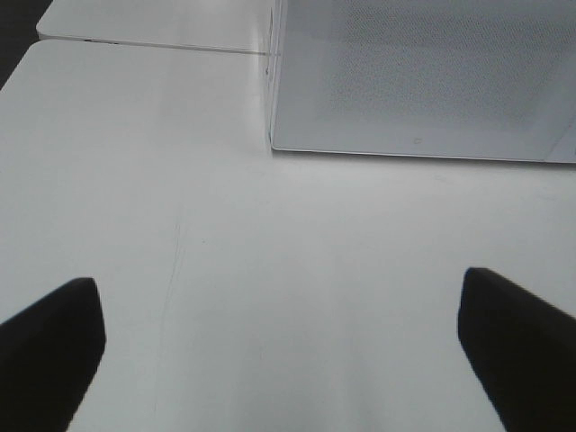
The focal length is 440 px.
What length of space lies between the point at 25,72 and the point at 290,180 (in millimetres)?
404

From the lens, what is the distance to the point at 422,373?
372 mm

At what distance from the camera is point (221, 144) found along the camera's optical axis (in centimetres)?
54.8

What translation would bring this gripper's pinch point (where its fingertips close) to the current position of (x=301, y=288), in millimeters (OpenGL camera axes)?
(14, -55, -296)

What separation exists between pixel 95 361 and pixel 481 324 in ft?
0.324

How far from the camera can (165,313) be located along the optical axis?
0.387m

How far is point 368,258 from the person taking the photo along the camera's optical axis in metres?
0.448

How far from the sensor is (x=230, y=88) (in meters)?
0.633

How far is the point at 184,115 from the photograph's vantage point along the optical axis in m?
0.580

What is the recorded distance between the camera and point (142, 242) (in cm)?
43.7

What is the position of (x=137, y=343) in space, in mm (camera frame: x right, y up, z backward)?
(-122, -121, -367)

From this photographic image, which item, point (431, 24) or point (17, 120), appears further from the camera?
point (17, 120)

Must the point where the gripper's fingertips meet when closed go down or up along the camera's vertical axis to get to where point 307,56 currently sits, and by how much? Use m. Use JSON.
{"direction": "up", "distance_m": 0.167}

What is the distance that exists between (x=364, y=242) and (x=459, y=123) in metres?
0.181

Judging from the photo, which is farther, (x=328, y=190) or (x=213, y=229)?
(x=328, y=190)

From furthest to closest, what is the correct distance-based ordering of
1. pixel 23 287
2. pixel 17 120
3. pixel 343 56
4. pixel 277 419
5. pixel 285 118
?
pixel 17 120 → pixel 285 118 → pixel 343 56 → pixel 23 287 → pixel 277 419

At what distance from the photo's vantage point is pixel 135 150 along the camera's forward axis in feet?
1.729

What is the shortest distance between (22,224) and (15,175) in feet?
0.241

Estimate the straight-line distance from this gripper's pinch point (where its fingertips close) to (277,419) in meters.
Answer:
0.256

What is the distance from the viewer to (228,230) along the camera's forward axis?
17.98 inches

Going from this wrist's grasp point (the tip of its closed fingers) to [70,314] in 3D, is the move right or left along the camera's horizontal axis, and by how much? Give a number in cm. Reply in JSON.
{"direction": "left", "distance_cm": 5.0}

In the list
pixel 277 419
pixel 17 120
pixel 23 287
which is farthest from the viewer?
pixel 17 120

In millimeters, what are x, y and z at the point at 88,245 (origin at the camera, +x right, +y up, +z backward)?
(-190, -47, -429)

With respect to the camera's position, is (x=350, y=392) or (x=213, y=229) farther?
(x=213, y=229)

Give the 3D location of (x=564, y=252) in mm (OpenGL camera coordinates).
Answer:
(296, -60, -477)

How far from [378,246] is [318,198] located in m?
0.087

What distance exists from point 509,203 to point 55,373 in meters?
0.524
